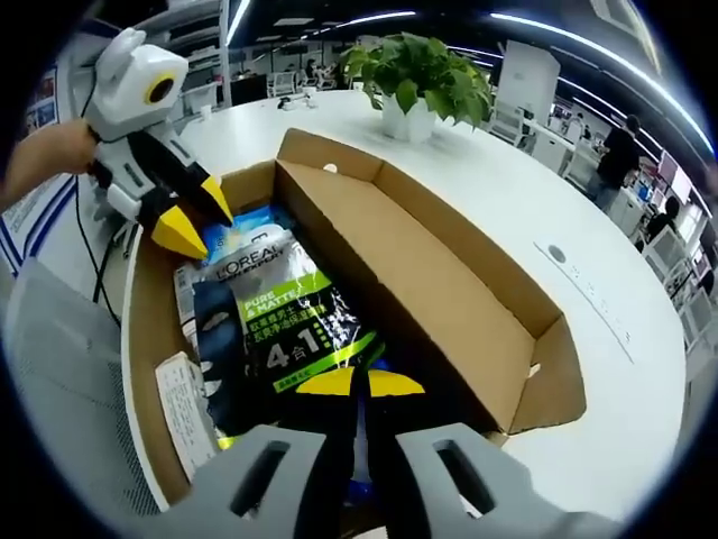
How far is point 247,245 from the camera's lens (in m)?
0.206

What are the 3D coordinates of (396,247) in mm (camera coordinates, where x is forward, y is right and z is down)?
(175, 27, -13)

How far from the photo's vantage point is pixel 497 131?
7.912 ft

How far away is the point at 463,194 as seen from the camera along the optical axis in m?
0.374

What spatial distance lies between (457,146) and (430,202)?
0.450m

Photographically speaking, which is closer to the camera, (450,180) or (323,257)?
(323,257)

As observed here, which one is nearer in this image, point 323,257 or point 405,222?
point 323,257

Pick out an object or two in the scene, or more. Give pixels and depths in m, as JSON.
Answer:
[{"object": "potted plant", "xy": [421, 79], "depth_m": 0.380}, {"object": "white card", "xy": [185, 410], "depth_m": 0.085}]

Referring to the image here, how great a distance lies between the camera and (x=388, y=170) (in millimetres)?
308

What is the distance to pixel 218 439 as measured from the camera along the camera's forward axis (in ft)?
0.280

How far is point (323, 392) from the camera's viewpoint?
0.082m

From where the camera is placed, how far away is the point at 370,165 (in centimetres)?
30.8

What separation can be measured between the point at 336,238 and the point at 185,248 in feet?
0.362

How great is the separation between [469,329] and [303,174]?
0.200 meters

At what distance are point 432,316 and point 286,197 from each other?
0.180 metres

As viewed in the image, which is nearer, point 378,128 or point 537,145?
point 378,128

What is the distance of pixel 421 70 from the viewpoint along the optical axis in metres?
0.365

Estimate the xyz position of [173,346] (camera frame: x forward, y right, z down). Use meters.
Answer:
(0.133, -0.145, 0.063)
